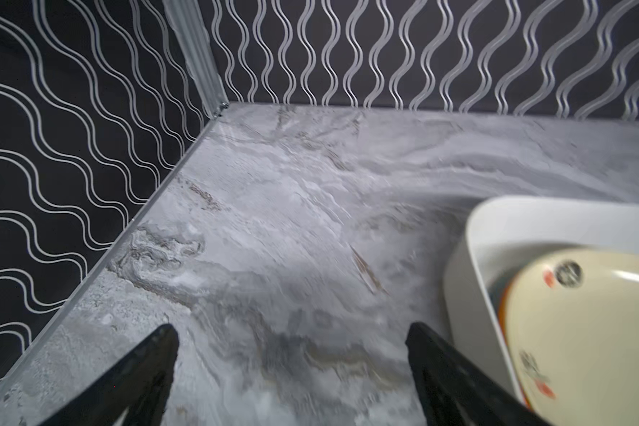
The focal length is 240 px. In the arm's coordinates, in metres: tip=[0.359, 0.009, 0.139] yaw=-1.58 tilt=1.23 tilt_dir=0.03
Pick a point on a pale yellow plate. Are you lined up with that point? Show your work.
Pale yellow plate: at (572, 310)
Where the gripper would land if lowered straight down: (312, 397)
Error right in the picture ~ 0.198 m
Error up in the picture ~ 0.040 m
Picture right, in the arm's axes = (cos(yaw), sin(yaw)) = (cos(-1.58), sin(-1.58)) = (-0.009, -1.000)
Picture up, in the arm's axes = (-sin(yaw), cos(yaw)) = (1.000, -0.009)
Move = error right * picture right + error up * picture up = 0.198 * (-0.009, -1.000) + 0.040 * (1.000, -0.009) = (0.038, -0.198) m
Goal = tip + move = (0.359, 0.009) + (0.038, -0.198) = (0.397, -0.189) m
Length of the move = sqrt(0.038**2 + (-0.198)**2) = 0.202 m
Lined up (within 0.02 m)? 0.202 >= 0.02, so no
